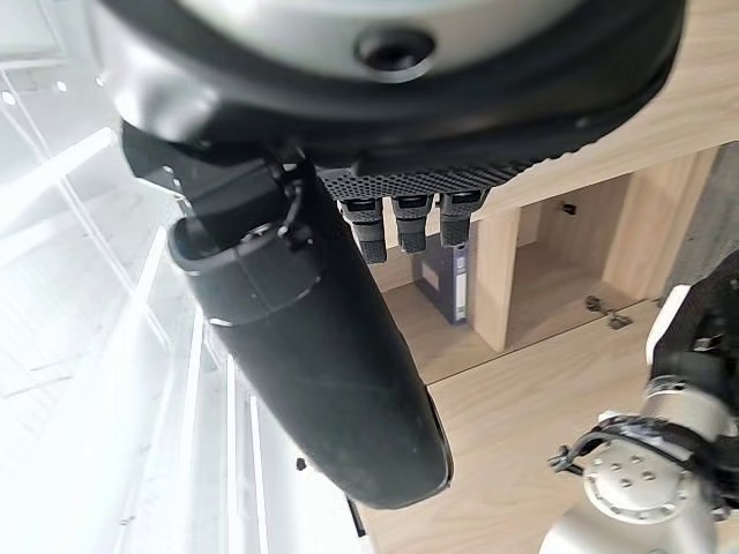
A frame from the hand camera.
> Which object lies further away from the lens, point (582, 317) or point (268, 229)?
point (582, 317)
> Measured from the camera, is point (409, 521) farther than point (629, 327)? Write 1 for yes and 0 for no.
0
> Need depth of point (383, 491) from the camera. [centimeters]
7.5 cm
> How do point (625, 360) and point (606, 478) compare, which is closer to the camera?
point (606, 478)
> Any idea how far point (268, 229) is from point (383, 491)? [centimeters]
5.9 cm
